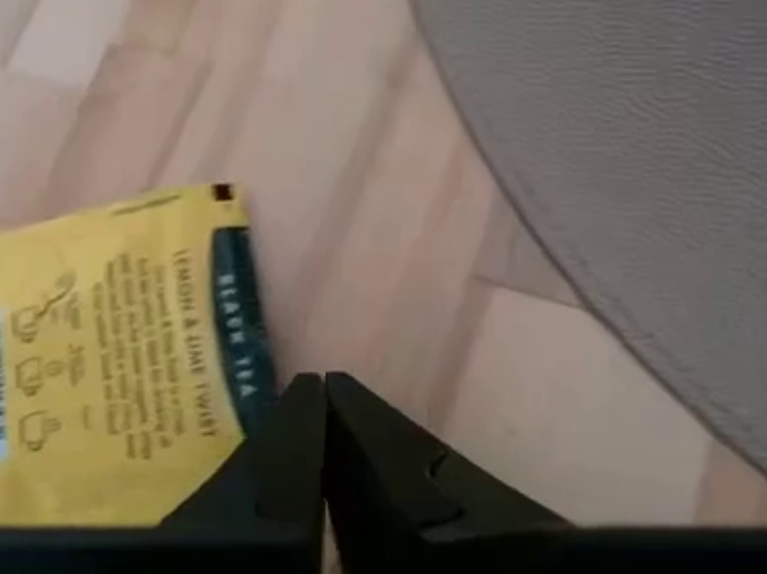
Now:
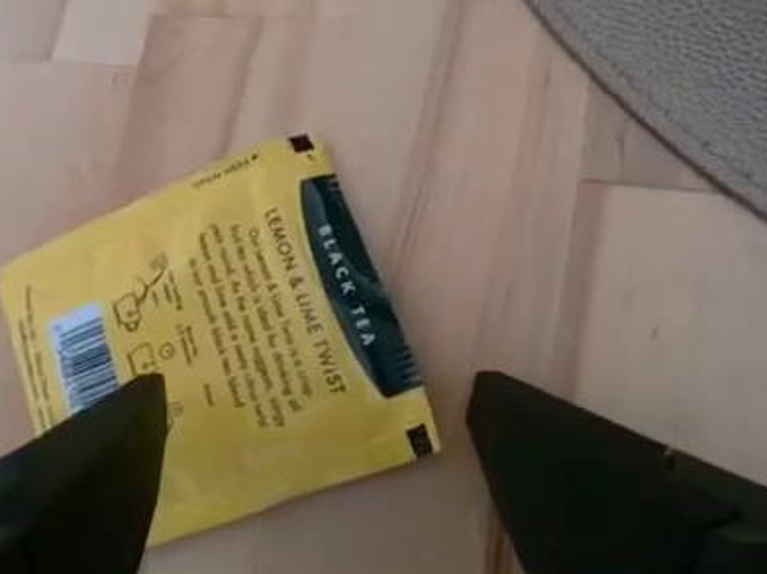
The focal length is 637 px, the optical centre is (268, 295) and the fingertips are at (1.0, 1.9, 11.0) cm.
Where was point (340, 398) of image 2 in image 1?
[207, 442]
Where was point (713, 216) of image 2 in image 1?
[581, 333]
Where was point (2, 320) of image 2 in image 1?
out of view
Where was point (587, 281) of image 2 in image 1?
[459, 369]
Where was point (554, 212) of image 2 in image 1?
[441, 299]
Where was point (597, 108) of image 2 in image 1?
[497, 211]
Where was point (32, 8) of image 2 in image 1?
out of view
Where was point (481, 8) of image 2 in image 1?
[412, 96]
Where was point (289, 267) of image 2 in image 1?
[186, 308]
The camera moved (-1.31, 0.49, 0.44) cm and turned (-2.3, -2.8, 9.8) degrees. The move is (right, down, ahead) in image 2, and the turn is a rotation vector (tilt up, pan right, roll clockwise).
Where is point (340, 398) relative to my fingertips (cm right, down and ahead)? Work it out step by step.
Match in image 1: (207, 442)
Lens distortion: small
Corrected for the turn = (207, 442) rotated by (2.3, 2.8, -9.8) degrees = (262, 421)
Shift in x = 262 − 340 = -78 px
Pixels from centre = 262 − 268 = -6 px
Depth = (focal length × move right − pixels from centre × move ahead) / shift = (637 × (-1.31) − (-6) × 0.44) / (-78) = (-834.47 − (-2.64)) / (-78) = -831.83 / (-78) = 10.7 cm
Right of the camera = (x − centre x) × depth / focal length = (340 − 268) × 10.7 / 637 = 1.2 cm
Down from the camera = (y − centre y) × depth / focal length = (398 − 295) × 10.7 / 637 = 1.7 cm
Offset = (right, down, depth) − fingertips = (1.2, 1.7, 10.7) − (1.0, 1.9, 11.0) = (0.2, -0.2, -0.3) cm
Is that point where the fingertips would close? yes
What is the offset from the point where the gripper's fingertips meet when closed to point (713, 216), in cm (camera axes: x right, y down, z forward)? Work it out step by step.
Match in image 1: (581, 333)
Lens distortion: small
Corrected for the turn = (581, 333) rotated by (2.3, 2.8, -9.8) degrees = (620, 250)
Shift in x = 620 − 713 = -93 px
Pixels from centre = 620 − 268 = 352 px
Depth = (focal length × move right − pixels from centre × move ahead) / shift = (637 × (-1.31) − 352 × 0.44) / (-93) = (-834.47 − 154.88) / (-93) = -989.35 / (-93) = 10.6 cm
Right of the camera = (x − centre x) × depth / focal length = (713 − 268) × 10.6 / 637 = 7.4 cm
Down from the camera = (y − centre y) × depth / focal length = (216 − 295) × 10.6 / 637 = -1.3 cm
Offset = (right, down, depth) − fingertips = (7.4, -1.3, 10.6) − (1.0, 1.9, 11.0) = (6.4, -3.2, -0.4) cm
Is that point where the fingertips would close? no
